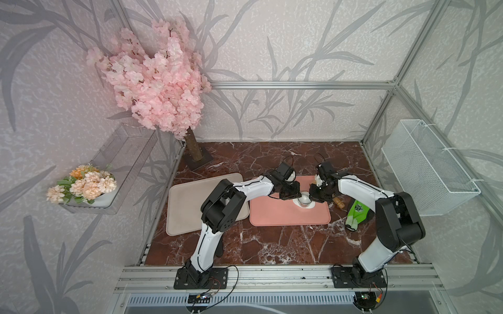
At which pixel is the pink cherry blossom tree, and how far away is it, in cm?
(165, 88), 70.0 cm
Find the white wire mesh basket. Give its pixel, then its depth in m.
(438, 185), 0.609 m
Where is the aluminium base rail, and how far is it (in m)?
(132, 278), 0.766 m
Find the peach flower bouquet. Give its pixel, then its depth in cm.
(87, 183), 50.3 cm
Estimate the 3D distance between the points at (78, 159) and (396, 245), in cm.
92.0
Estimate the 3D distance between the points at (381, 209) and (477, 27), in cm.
69.0
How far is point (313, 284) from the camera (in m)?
0.743
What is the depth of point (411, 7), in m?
0.743
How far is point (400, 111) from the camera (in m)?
0.963
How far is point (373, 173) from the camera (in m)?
1.107
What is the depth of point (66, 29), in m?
0.554
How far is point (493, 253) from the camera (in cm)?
57.6
